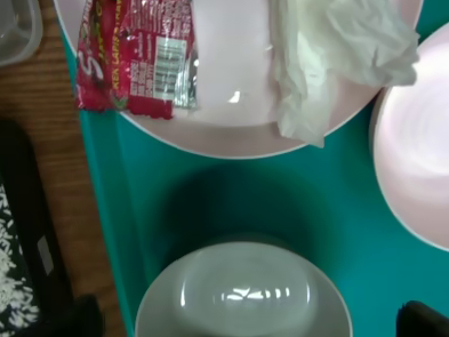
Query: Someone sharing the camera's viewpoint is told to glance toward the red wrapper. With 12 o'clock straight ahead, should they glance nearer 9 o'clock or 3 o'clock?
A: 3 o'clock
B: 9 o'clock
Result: B: 9 o'clock
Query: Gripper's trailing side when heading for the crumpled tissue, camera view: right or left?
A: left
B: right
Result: A: left
